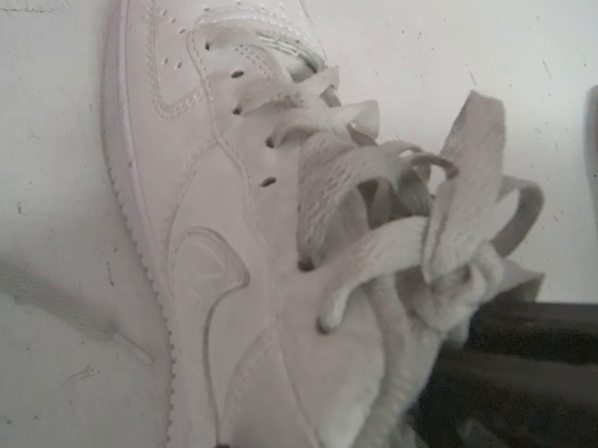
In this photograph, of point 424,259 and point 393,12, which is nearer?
point 424,259

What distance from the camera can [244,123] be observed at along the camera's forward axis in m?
0.139

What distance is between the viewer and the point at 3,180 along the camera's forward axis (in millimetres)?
155

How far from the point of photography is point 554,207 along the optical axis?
0.347 m

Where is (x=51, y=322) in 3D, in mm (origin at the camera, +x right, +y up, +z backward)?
(-86, -32, -154)

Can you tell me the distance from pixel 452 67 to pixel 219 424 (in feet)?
0.974

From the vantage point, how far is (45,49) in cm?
17.5

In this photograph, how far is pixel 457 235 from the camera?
0.092 meters

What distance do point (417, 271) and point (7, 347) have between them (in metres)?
0.133

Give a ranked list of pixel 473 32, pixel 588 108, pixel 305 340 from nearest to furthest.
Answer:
1. pixel 305 340
2. pixel 473 32
3. pixel 588 108

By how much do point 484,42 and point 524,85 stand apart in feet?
0.148

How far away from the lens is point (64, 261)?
16.0 centimetres

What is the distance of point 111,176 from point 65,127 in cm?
2.6

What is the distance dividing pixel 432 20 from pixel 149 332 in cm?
28.0

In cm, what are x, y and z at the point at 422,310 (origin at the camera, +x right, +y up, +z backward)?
(2.2, -1.4, -8.8)

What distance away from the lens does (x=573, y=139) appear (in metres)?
0.391

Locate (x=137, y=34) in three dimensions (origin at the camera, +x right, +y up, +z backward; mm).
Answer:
(-63, 69, -169)

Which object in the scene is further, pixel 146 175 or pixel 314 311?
pixel 146 175

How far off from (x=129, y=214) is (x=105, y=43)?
0.078 metres

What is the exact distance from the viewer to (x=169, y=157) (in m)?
0.146

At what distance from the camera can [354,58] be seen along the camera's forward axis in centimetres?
27.6

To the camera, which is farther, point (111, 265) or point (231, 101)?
point (111, 265)

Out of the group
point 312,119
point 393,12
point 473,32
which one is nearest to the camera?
point 312,119
